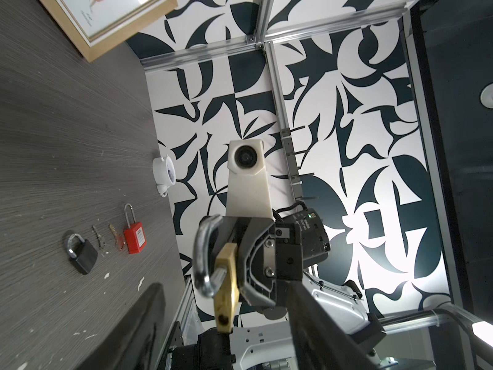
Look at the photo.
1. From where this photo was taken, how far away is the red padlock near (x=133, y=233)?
Its depth is about 386 millimeters.
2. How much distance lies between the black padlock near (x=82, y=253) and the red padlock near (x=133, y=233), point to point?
It's about 124 millimeters.
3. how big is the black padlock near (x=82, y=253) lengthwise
It measures roughly 47 millimeters.
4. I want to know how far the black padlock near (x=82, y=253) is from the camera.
Its depth is about 263 millimeters.
